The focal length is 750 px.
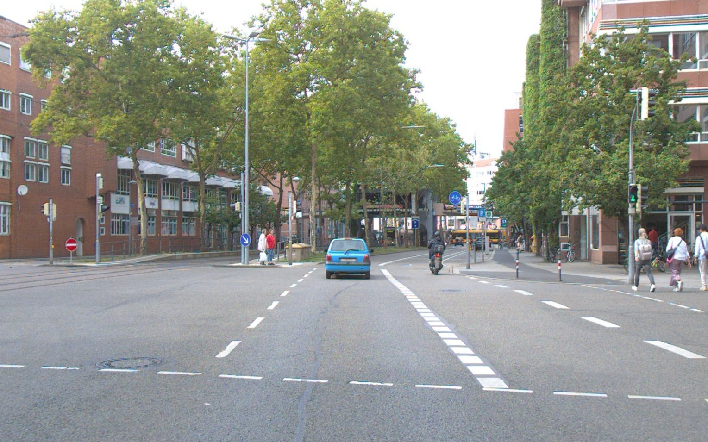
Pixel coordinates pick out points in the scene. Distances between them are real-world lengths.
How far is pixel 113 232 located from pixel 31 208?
44.0 ft

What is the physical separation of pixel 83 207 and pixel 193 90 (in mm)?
25953

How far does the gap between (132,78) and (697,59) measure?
3136cm

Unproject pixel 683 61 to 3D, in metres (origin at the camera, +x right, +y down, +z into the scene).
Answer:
(15.30, -7.05, 34.50)

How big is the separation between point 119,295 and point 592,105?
79.9ft

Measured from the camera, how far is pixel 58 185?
64486 millimetres

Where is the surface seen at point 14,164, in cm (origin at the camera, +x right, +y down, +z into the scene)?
(-2649, -417, 5900)

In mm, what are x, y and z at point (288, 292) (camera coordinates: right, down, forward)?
(-1628, 1705, 18711)

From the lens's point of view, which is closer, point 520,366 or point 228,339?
point 520,366

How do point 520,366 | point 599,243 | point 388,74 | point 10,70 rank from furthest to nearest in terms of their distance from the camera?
1. point 10,70
2. point 388,74
3. point 599,243
4. point 520,366

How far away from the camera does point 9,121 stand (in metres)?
58.4

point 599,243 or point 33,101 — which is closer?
point 599,243

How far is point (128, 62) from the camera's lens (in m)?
45.5

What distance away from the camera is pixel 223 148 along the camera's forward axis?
6570 centimetres

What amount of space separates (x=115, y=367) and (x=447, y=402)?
3.91m

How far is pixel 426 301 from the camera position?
16.4 meters

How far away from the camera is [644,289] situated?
19.6 m

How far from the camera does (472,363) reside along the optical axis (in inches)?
342

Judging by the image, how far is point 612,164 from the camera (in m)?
30.4

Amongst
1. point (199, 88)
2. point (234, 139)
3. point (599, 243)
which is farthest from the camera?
point (234, 139)

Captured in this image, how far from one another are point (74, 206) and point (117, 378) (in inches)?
2490

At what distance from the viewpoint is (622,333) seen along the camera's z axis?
11.4 meters

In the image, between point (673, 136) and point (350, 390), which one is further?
point (673, 136)
